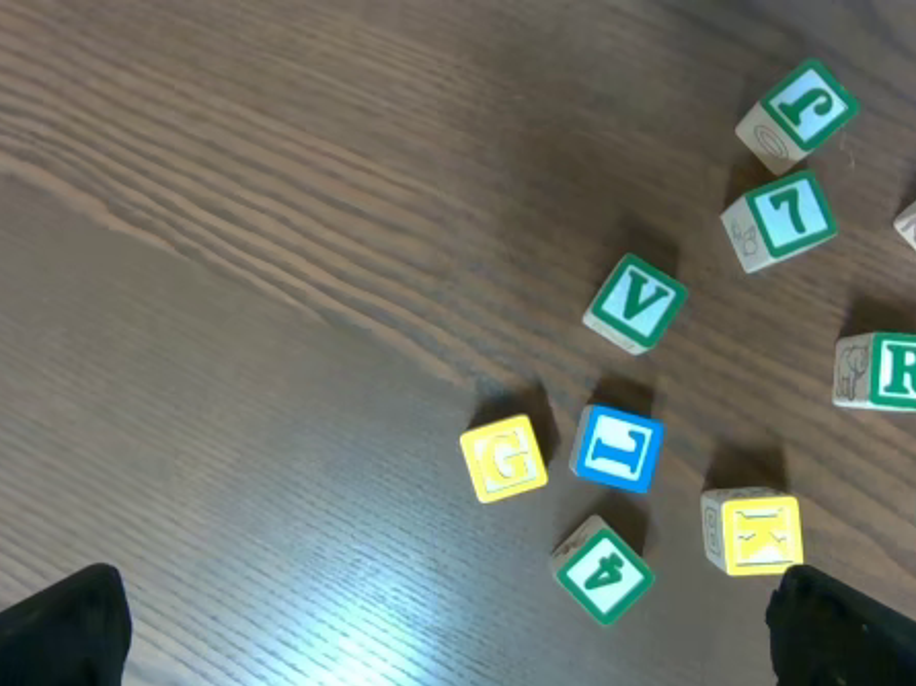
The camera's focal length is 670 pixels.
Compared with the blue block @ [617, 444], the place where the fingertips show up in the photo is lower.
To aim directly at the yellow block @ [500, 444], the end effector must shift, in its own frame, down.
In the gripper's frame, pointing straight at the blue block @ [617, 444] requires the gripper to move down.
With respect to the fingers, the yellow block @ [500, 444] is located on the right.
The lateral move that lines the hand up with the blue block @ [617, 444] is 0.07 m right.
